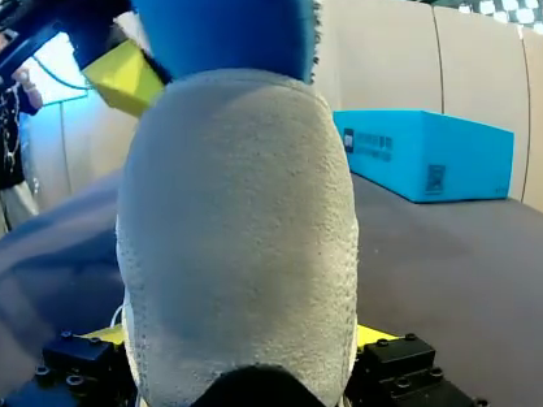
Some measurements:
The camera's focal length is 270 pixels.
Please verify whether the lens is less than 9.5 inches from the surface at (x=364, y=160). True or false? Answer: false
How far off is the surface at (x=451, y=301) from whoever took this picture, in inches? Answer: About 6.4 inches from the camera.
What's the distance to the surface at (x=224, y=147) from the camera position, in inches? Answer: Somewhere near 2.2 inches.
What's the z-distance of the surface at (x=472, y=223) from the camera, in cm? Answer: Its depth is about 30.5 centimeters.
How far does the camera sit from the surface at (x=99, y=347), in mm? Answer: The surface at (x=99, y=347) sits about 64 millimeters away.
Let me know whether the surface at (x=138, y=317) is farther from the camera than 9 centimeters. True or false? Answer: false
